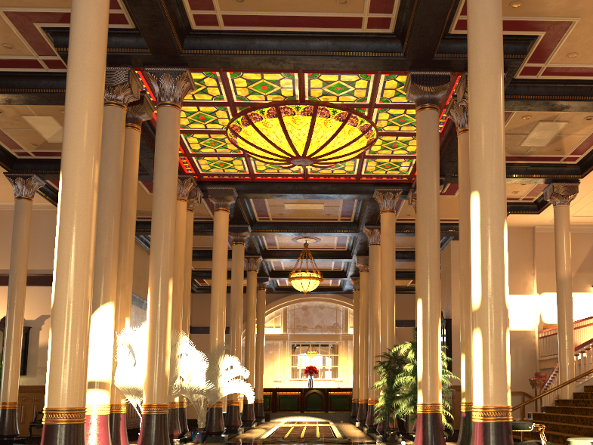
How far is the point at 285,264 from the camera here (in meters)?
26.0

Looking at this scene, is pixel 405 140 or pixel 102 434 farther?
pixel 405 140

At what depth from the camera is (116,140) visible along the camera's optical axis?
33.6ft

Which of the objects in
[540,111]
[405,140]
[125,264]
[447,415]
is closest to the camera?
[125,264]

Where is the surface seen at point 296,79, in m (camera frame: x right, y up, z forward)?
(-0.01, 2.31, 11.25)

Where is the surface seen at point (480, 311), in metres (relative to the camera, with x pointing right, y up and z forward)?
(1.74, -0.83, 6.01)

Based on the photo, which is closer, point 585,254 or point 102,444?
point 102,444

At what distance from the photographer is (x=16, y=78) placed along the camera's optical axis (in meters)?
11.4

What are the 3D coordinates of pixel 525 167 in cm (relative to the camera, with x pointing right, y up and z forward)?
(515, 124, 1478)

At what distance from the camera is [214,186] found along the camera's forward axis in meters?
15.7

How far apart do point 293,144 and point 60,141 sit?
16.4 feet

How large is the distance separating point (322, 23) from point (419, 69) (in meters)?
1.65

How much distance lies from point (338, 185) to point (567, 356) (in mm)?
6735

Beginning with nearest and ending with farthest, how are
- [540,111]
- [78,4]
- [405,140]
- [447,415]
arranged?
[78,4] → [540,111] → [405,140] → [447,415]

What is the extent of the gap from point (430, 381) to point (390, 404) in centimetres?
501

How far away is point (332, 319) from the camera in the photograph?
3112 cm

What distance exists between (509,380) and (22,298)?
38.7 feet

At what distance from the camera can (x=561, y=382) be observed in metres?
14.0

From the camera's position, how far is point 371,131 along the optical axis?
42.1 feet

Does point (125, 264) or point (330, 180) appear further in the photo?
point (330, 180)

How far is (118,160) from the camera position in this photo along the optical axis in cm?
1020

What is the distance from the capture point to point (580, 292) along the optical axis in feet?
65.0

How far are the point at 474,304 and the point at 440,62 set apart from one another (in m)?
5.00
